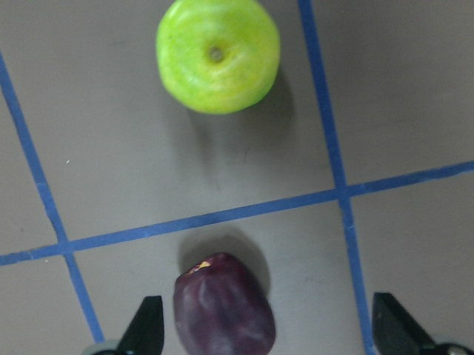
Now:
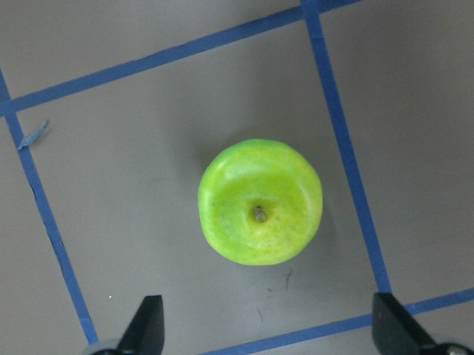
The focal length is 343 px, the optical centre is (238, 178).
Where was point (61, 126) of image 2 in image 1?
out of view
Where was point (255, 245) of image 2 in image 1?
[211, 84]
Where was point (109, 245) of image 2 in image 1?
[68, 108]
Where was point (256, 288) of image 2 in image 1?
[215, 161]
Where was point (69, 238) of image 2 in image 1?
[27, 98]
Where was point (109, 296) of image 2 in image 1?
[67, 161]
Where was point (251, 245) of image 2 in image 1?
[206, 83]
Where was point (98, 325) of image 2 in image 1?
[56, 190]
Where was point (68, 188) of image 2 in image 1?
[26, 42]
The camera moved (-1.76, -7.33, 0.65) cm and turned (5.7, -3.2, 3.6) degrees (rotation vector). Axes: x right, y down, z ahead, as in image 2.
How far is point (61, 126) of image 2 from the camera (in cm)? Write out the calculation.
Match in image 1: out of view, so can't triangulate
Estimated depth ~ 26.0 cm
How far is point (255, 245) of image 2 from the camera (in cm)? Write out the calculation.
Match in image 1: (211, 84)
Lens distortion: small
Corrected for the turn = (211, 84) rotated by (-5.7, 3.2, -3.6) degrees = (226, 121)
Disparity in y = 121 - 245 = -124 px
Pixels from centre = 121 - 178 = -57 px
Depth = (focal length * move down - pixels from centre * move ahead) / disparity = (343 * (-7.33) - (-57) * 0.65) / (-124) = (-2514.19 - (-37.05)) / (-124) = -2477.14 / (-124) = 20.0 cm
